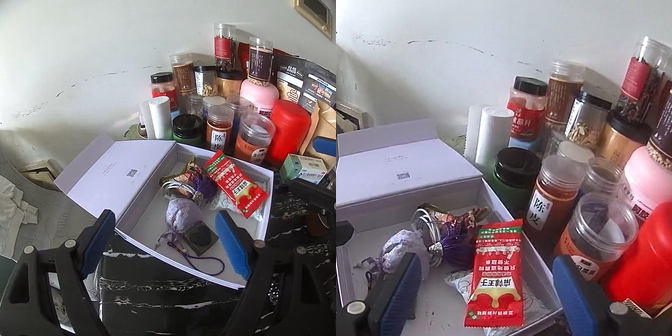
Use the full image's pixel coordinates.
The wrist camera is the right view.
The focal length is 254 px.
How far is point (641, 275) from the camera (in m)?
0.241
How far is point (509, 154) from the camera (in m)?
0.407
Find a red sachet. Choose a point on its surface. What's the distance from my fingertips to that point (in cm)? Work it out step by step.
Where the fingertips would meet: at (488, 259), depth: about 12.9 cm
Red sachet: at (495, 272), depth: about 27.4 cm
Forward = object depth - fingertip depth = 27.4 - 12.9 = 14.5 cm
Right of the fingertips: about 1.0 cm
Down from the fingertips: about 5.6 cm
Straight-line distance = sqrt(forward^2 + right^2 + down^2) = sqrt(14.5^2 + 1.0^2 + 5.6^2) = 15.6 cm
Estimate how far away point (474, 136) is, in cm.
42.8
